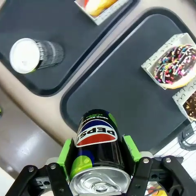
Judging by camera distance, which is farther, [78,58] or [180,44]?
[78,58]

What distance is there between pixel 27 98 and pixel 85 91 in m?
0.150

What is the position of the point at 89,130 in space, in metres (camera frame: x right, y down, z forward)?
(-0.008, 0.032, 0.146)

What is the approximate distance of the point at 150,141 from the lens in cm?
34.6

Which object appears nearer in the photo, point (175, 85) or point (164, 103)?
point (175, 85)

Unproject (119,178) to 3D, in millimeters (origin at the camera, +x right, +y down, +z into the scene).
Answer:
(16, 60, 99)

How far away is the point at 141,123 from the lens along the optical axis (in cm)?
33.3

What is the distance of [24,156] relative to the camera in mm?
399

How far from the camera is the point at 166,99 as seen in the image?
1.019ft

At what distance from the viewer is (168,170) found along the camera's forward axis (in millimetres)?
85

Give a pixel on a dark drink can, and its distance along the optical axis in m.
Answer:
(96,141), 0.126 m

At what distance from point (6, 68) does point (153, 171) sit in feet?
1.231

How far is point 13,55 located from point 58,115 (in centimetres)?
19.0

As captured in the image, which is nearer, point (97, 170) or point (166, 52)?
point (97, 170)

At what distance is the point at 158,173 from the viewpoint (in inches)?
3.53

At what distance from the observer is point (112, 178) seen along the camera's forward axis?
3.88 inches

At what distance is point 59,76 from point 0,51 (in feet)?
0.586

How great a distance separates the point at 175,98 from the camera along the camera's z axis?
294 millimetres
